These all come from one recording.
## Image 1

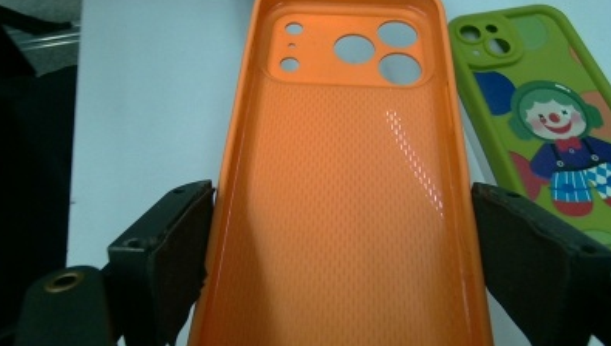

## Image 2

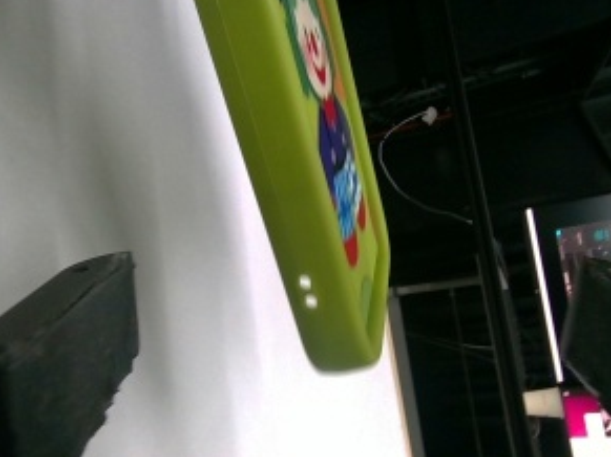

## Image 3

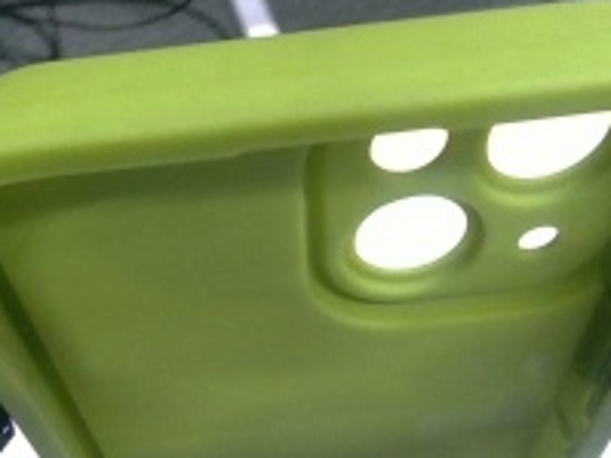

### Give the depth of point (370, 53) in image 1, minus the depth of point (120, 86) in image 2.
-4.5 centimetres

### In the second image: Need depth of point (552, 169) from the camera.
137.2 centimetres

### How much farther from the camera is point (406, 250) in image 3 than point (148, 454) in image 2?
18.9 centimetres

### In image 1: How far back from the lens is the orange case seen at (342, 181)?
9.3 centimetres

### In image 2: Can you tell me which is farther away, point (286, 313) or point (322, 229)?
point (286, 313)

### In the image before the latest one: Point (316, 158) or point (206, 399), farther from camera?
point (206, 399)

